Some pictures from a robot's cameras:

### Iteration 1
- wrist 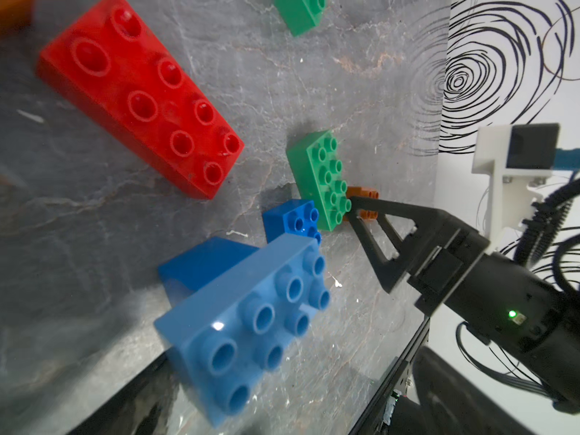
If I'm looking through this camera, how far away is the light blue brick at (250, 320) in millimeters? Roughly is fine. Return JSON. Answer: {"value_mm": 77}
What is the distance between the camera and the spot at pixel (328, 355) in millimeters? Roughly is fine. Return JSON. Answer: {"value_mm": 239}
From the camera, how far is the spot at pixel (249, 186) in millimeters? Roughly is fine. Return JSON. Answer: {"value_mm": 149}
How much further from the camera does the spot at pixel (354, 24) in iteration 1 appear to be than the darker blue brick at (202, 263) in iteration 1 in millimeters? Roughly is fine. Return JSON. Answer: {"value_mm": 116}

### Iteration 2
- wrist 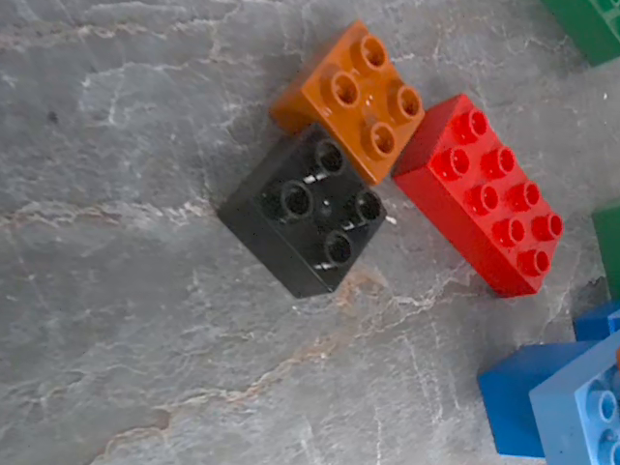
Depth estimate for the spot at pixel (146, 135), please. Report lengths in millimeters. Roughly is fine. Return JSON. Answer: {"value_mm": 188}

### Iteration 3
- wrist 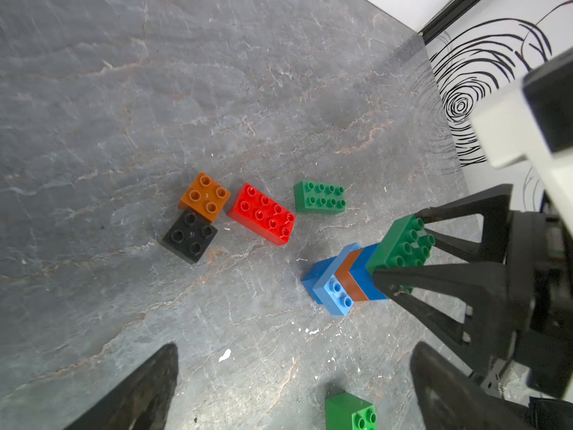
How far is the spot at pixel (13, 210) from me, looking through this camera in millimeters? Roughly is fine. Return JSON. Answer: {"value_mm": 162}
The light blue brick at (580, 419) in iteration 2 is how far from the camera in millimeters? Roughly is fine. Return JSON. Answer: {"value_mm": 179}
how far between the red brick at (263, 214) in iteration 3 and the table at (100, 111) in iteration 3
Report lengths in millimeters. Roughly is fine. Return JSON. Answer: {"value_mm": 156}
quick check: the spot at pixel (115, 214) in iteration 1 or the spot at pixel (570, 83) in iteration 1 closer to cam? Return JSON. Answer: {"value": "spot at pixel (115, 214) in iteration 1"}
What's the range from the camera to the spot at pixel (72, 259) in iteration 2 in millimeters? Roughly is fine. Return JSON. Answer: {"value_mm": 173}
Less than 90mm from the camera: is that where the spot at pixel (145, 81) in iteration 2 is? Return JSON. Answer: {"value": false}
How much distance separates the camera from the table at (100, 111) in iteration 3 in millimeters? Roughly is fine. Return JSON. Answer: {"value_mm": 202}
